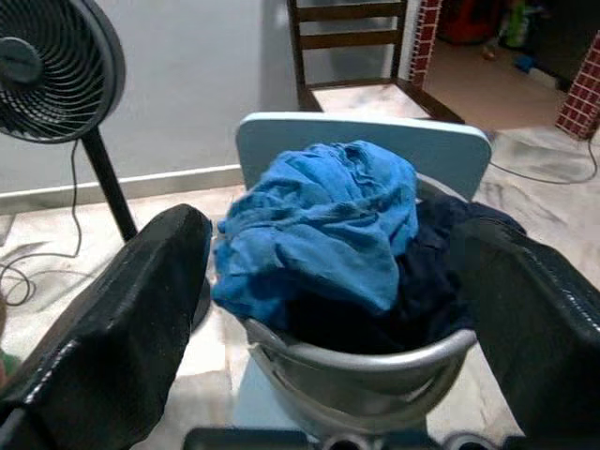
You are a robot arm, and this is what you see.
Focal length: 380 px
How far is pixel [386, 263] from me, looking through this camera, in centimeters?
34.5 centimeters.

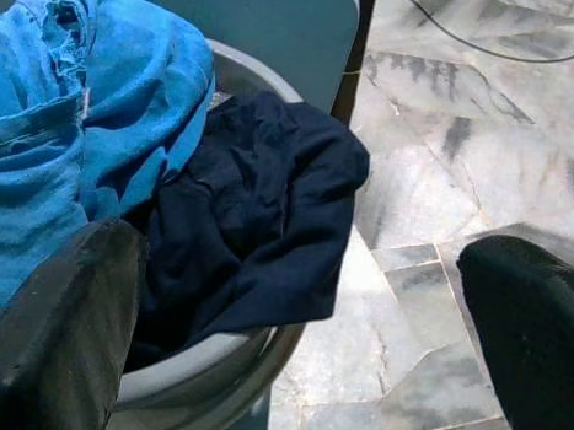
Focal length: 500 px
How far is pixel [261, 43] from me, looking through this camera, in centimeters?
44.9 centimeters.

